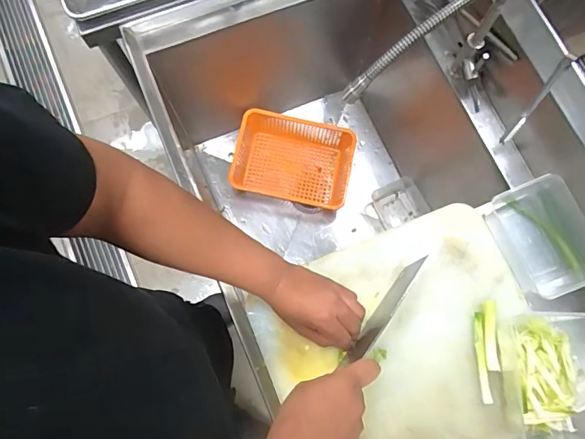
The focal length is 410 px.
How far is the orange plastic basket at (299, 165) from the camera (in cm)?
111.1
